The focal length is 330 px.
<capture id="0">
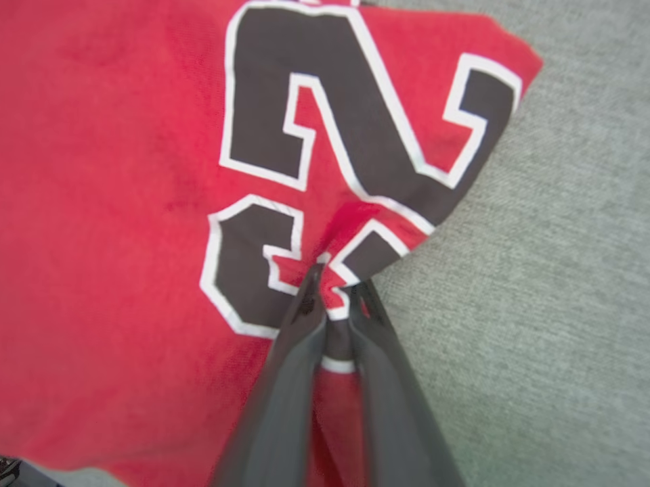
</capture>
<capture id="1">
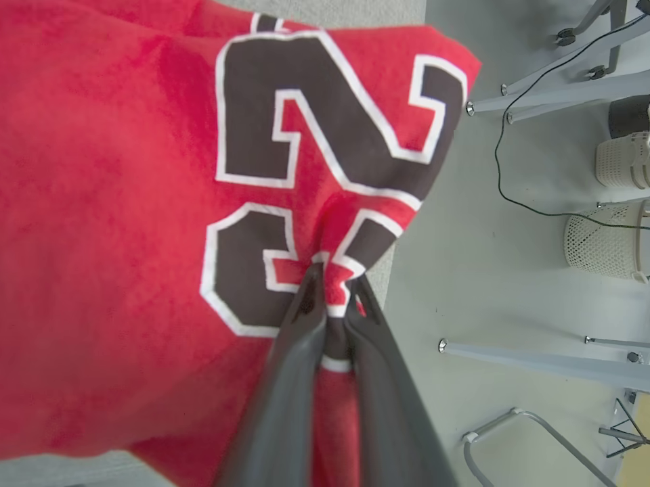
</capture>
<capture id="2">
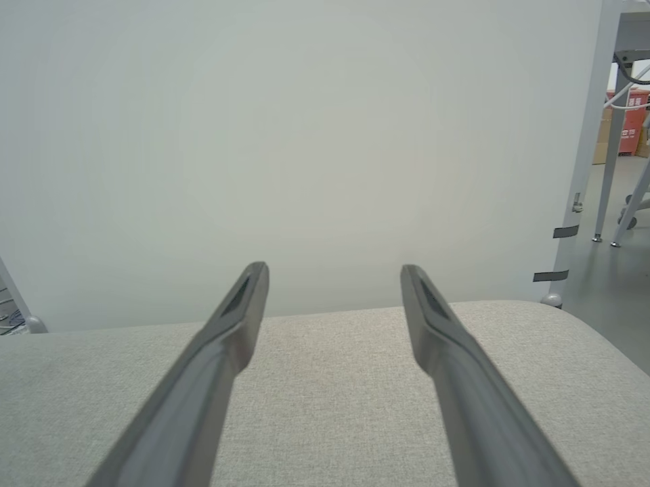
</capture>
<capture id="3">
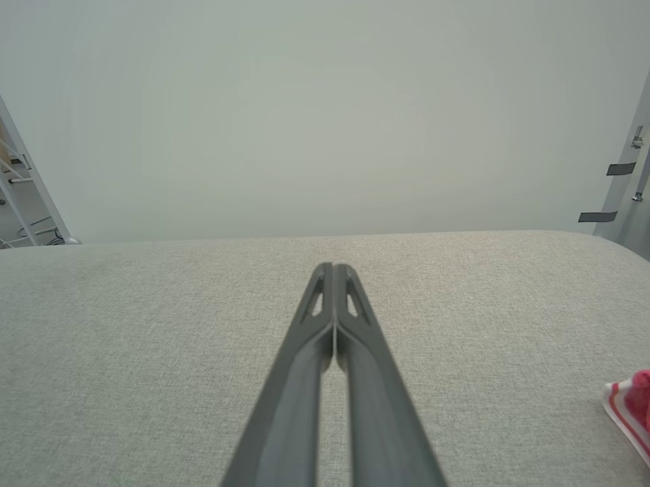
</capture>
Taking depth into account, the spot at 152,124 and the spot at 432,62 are 51.6cm apart.
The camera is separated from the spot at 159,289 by 36.5cm.
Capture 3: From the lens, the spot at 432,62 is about 52.1cm away.
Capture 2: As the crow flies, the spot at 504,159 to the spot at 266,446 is 55.1cm.
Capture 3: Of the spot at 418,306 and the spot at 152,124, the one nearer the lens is the spot at 418,306.
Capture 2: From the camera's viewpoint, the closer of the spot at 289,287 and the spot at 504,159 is the spot at 504,159.
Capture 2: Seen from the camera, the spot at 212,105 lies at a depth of 55.0cm.
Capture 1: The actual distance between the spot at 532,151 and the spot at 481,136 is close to 29.7cm.
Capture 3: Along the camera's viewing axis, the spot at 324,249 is 43.1cm out.
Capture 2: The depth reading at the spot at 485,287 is 66.5cm.
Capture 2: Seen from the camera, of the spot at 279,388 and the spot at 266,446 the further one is the spot at 279,388.
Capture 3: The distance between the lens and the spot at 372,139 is 59.4cm.
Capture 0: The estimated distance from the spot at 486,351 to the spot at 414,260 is 3.0cm.
